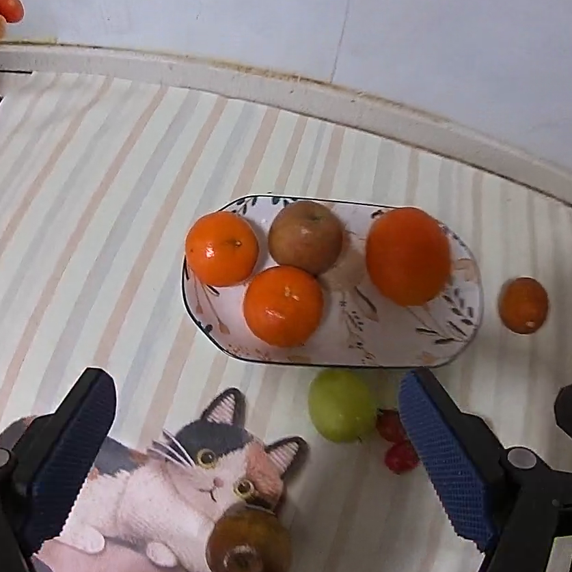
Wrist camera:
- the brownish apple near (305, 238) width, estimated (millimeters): 64
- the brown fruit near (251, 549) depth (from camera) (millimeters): 236
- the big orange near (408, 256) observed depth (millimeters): 322
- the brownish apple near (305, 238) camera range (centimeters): 33.4
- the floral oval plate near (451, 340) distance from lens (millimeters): 345
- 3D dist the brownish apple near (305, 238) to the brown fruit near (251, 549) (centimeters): 24.0
